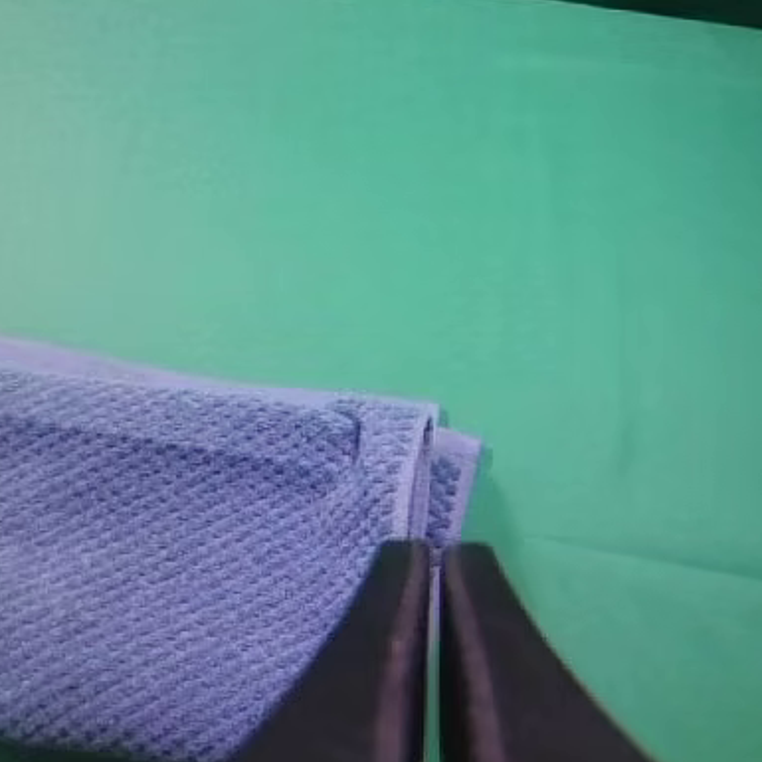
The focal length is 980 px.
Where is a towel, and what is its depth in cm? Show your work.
Position in the image: (62, 549)
Edge pixels: (73, 747), (138, 366)
Span in pixels = √((138 − 73)² + (747 − 366)²) = 387 px
True span ≈ 18.2 cm
Distance from the camera = focal length × true span ÷ span in pixels = 980 × 18.2 ÷ 387 = 46.1 cm
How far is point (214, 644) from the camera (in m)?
0.439
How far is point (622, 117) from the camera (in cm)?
60.0
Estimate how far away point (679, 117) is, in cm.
59.9
